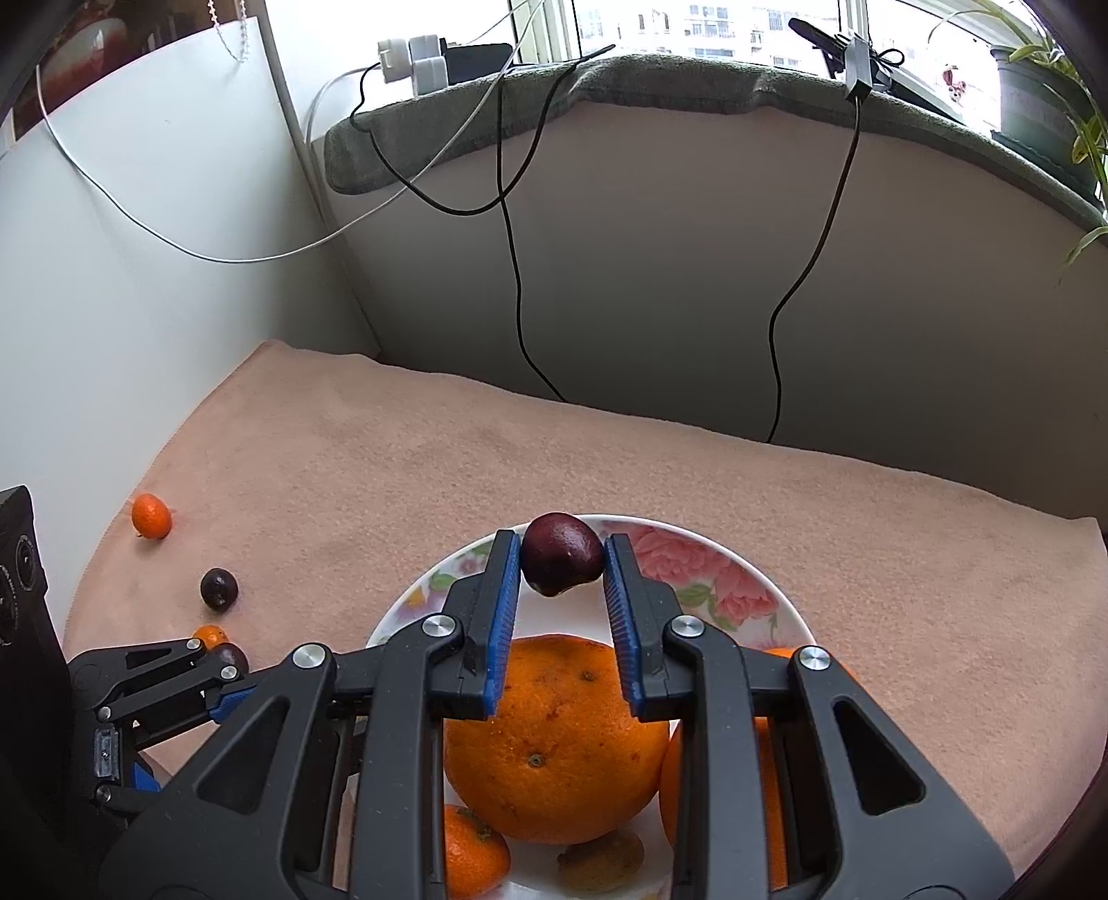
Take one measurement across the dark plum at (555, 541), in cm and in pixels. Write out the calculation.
True size ≈ 2.2 cm
Edges: (545, 513), (573, 587)
Size in the image = √((573 − 545)² + (587 − 513)²) = 79 px
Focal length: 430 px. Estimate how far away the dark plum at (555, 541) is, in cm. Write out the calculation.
Depth = focal length × true size ÷ size in the image = 430 × 2.2 ÷ 79 = 12.0 cm
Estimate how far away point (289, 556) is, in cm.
21.3
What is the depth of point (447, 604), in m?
0.09
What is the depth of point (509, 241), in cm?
33.7
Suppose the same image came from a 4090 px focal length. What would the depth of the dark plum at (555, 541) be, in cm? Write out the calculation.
Depth = focal length × true size ÷ size in the image = 4090 × 2.2 ÷ 79 = 113.9 cm
